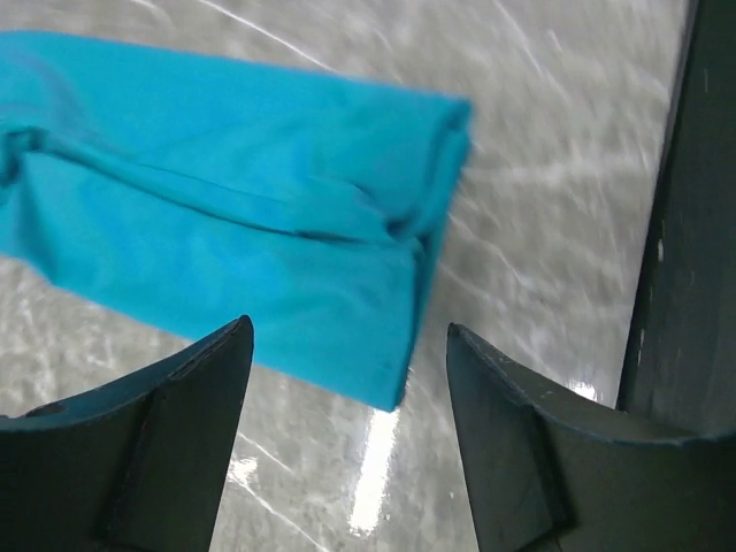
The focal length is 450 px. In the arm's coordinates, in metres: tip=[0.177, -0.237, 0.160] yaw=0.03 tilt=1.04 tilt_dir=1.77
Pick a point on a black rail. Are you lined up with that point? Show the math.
Black rail: pixel (696, 229)
Spot straight below the gripper: (422, 337)
Error right in the image ≈ 0.159 m
Error up in the image ≈ 0.062 m
Image right, in the arm's axes = (cos(yaw), sin(yaw)) = (cos(0.03), sin(0.03)) = (1.000, 0.030)
Image up, in the arm's axes = (-sin(yaw), cos(yaw)) = (-0.030, 1.000)
Move = error right × image right + error up × image up = 0.159 × (1.000, 0.030) + 0.062 × (-0.030, 1.000) = (0.157, 0.067) m
Target = tip + move = (0.177, -0.237) + (0.157, 0.067) = (0.334, -0.170) m
Distance to move = √(0.157² + 0.067²) = 0.171 m
Lined up (within 0.02 m)? 0.171 ≥ 0.02, so no
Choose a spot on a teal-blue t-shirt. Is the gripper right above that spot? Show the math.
Teal-blue t-shirt: pixel (230, 184)
Spot straight below the gripper: (422, 337)
Error right in the image ≈ -0.143 m
Error up in the image ≈ 0.112 m
Image right, in the arm's axes = (cos(yaw), sin(yaw)) = (cos(0.03), sin(0.03)) = (1.000, 0.030)
Image up, in the arm's axes = (-sin(yaw), cos(yaw)) = (-0.030, 1.000)
Move = error right × image right + error up × image up = -0.143 × (1.000, 0.030) + 0.112 × (-0.030, 1.000) = (-0.146, 0.108) m
Target = tip + move = (0.177, -0.237) + (-0.146, 0.108) = (0.031, -0.129) m
Distance to move = √((-0.146)² + 0.108²) = 0.182 m
Lined up (within 0.02 m)? 0.182 ≥ 0.02, so no
